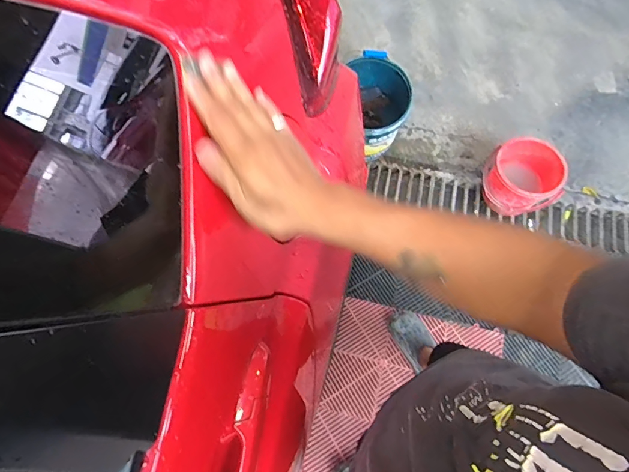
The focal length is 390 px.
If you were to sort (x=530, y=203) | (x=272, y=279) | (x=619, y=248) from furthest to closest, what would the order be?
(x=619, y=248) > (x=530, y=203) > (x=272, y=279)

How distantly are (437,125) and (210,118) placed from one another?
153.6cm

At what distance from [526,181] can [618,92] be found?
2.310 ft

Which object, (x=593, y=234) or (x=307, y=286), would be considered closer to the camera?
(x=307, y=286)

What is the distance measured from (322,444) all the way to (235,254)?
1123 mm

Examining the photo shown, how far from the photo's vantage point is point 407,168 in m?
1.679

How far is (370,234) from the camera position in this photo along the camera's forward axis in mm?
361

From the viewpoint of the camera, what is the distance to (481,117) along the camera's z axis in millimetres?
1732

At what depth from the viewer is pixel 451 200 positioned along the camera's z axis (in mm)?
1630

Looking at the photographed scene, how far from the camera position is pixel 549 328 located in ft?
1.122

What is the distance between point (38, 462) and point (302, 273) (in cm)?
34.3

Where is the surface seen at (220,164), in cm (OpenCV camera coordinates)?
(-8.5, -6.5, 35.4)

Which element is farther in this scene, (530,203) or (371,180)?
(371,180)

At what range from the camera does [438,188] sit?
1668 millimetres

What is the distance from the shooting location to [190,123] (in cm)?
36.3

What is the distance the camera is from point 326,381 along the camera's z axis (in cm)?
135.9

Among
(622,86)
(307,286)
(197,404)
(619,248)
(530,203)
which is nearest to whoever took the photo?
(197,404)

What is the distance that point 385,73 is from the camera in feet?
4.841

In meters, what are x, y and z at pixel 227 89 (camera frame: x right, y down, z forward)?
(-0.084, -0.143, 0.380)

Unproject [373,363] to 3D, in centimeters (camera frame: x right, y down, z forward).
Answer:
(20.8, 45.2, 139.0)

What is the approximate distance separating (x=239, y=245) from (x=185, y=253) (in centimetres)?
6.8

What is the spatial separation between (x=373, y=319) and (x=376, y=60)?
0.947 metres

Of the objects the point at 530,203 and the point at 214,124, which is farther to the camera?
the point at 530,203
